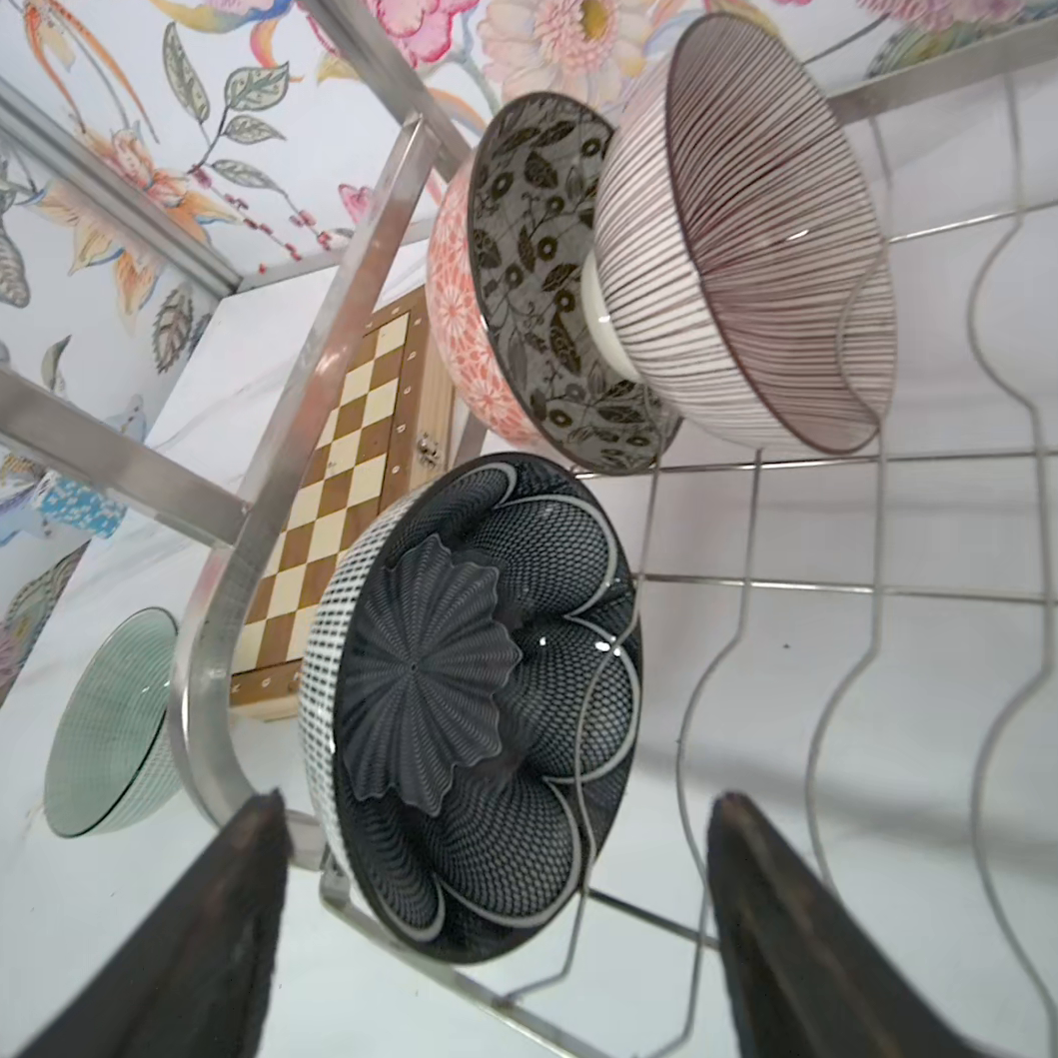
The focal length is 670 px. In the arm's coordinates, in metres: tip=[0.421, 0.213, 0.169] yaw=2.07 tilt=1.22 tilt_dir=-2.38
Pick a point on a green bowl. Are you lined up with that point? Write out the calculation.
Green bowl: at (111, 722)
Where the gripper would land, going straight down: (793, 923)
Gap right in the picture ≈ -0.366 m
Gap up in the picture ≈ 0.116 m
Picture right, in the arm's axes = (cos(yaw), sin(yaw)) = (cos(2.07), sin(2.07)) = (-0.479, 0.878)
Picture up, in the arm's axes = (-sin(yaw), cos(yaw)) = (-0.878, -0.479)
Move = gap right × picture right + gap up × picture up = -0.366 × (-0.479, 0.878) + 0.116 × (-0.878, -0.479) = (0.073, -0.377) m
Target = tip + move = (0.421, 0.213) + (0.073, -0.377) = (0.494, -0.164) m
Length of the move = √(0.073² + (-0.377)²) = 0.384 m
Lined up (within 0.02 m)? 0.384 ≥ 0.02, so no
